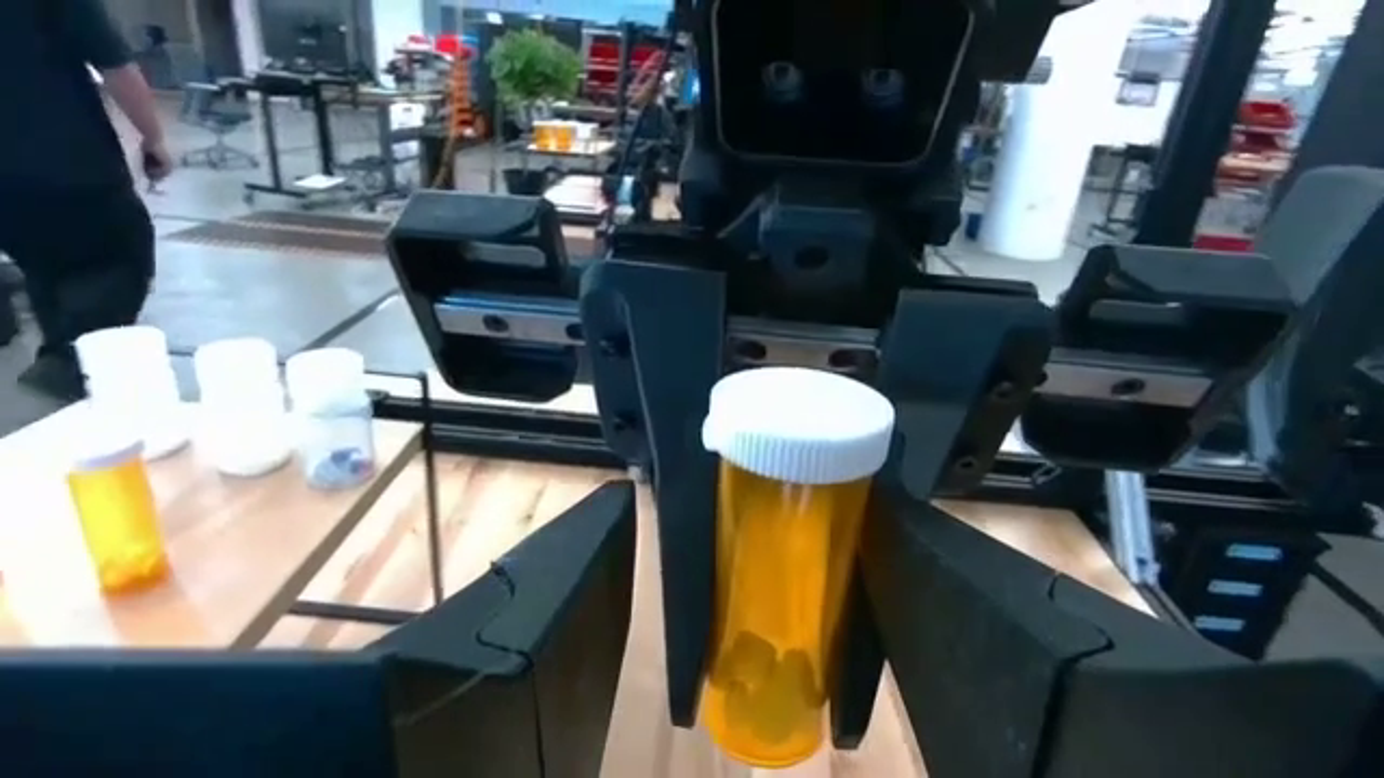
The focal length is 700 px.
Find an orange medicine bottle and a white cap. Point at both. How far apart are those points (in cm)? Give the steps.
Orange medicine bottle: at (109, 476), depth ≈ 24.8 cm
White cap: at (801, 422), depth ≈ 9.7 cm
Offset across the image ≈ 22.6 cm
Depth offset = 24.8 - 9.7 = 15.1 cm
Straight-line distance = √(offset across the image² + depth offset²) = √(22.6² + 15.1²) = 27.2 cm
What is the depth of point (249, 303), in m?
3.373
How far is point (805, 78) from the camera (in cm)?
14.7
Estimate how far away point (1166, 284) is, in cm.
13.9
